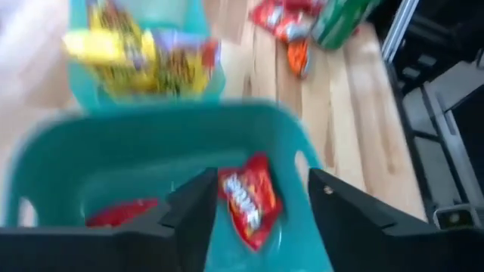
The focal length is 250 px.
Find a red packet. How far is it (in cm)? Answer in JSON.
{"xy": [246, 189], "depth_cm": 23.7}
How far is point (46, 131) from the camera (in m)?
0.152
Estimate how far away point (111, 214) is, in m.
0.197
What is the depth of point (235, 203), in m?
0.232
